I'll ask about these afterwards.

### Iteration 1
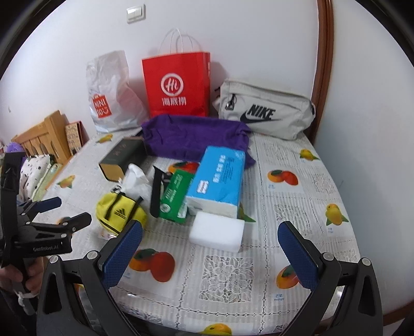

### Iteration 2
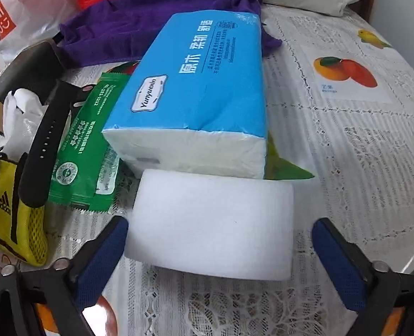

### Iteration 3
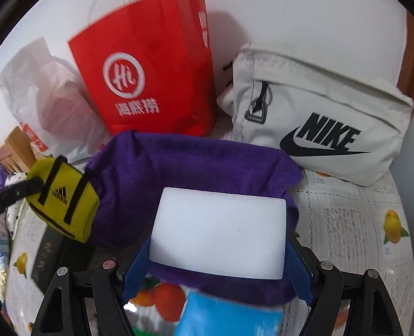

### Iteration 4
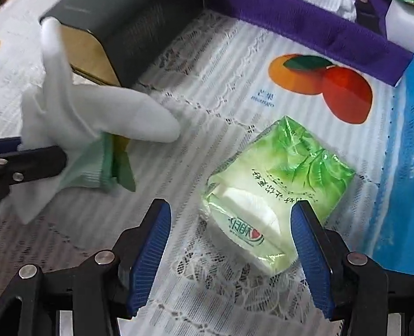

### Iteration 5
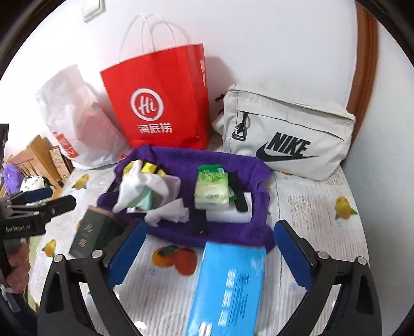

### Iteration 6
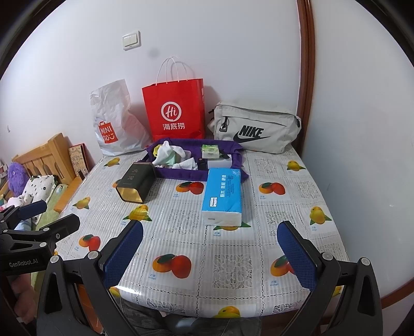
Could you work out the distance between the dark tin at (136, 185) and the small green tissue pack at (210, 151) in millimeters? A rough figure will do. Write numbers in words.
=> Two hundred forty-four millimetres.
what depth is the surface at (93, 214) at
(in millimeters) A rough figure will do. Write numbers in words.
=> Three hundred eighty-four millimetres.
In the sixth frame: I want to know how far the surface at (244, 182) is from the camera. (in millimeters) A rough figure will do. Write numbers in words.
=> Four hundred seventy-nine millimetres.
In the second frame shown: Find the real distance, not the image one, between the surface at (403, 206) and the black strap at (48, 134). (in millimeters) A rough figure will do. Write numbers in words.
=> Two hundred seventy-one millimetres.
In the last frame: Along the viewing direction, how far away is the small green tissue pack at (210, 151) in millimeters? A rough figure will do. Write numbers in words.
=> Four hundred ninety-three millimetres.
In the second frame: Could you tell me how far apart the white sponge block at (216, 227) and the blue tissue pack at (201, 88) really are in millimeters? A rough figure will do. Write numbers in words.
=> Seventy millimetres.
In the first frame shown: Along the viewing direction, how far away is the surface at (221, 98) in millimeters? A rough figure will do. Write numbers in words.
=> Five hundred thirty-five millimetres.
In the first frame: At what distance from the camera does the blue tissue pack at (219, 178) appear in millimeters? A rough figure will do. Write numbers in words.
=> Two hundred eighty-two millimetres.
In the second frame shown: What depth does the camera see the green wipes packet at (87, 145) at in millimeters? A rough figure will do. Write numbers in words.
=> One hundred thirty-five millimetres.
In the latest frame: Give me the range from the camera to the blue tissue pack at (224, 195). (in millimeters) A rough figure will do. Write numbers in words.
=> Three hundred sixty-one millimetres.
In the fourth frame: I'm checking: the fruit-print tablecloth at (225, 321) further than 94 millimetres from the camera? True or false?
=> True.
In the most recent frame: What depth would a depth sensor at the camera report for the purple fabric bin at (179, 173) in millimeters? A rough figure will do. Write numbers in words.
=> Four hundred eighty-eight millimetres.
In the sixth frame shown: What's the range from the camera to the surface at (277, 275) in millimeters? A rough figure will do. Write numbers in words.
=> Two hundred fifty-five millimetres.
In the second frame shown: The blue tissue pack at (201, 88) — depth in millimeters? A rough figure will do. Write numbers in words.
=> One hundred nine millimetres.
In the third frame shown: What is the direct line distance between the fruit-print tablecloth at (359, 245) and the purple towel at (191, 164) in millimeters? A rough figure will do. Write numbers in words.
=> Two hundred ninety-four millimetres.
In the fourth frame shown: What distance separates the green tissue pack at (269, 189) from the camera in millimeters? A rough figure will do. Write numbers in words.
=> One hundred twenty-eight millimetres.
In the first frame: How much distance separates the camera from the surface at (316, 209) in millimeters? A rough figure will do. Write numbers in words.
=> Two hundred ninety-five millimetres.
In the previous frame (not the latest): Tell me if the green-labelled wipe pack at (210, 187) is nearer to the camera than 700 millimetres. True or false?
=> True.
